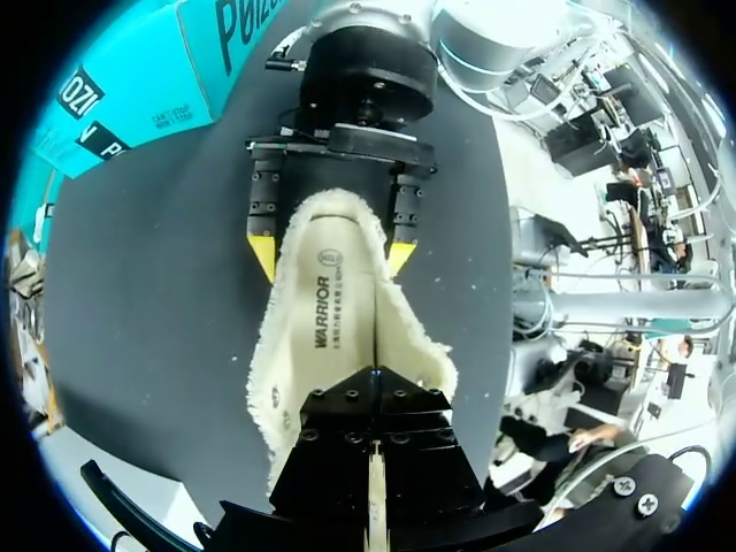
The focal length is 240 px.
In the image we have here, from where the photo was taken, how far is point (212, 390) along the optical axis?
15.9 centimetres

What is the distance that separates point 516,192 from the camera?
1.266 meters

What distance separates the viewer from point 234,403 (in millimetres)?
163

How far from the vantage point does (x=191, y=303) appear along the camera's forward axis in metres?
0.159

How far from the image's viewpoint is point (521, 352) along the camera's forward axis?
2.697ft

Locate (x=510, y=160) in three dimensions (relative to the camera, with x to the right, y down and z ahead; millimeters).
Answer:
(896, -808, 1282)

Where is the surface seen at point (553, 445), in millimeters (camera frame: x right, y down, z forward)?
(755, 688, 634)

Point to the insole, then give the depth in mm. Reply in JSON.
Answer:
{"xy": [339, 304], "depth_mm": 173}

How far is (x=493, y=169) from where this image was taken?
0.863 ft

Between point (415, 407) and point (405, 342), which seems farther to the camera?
point (405, 342)

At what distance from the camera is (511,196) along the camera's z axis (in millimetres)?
1244

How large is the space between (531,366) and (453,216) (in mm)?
926

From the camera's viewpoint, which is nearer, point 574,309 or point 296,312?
point 296,312

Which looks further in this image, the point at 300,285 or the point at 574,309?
the point at 574,309

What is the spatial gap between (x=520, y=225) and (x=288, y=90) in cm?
93.6

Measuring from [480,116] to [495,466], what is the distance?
1.844 m

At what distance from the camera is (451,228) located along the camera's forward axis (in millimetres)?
233

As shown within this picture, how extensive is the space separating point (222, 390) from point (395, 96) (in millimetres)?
237
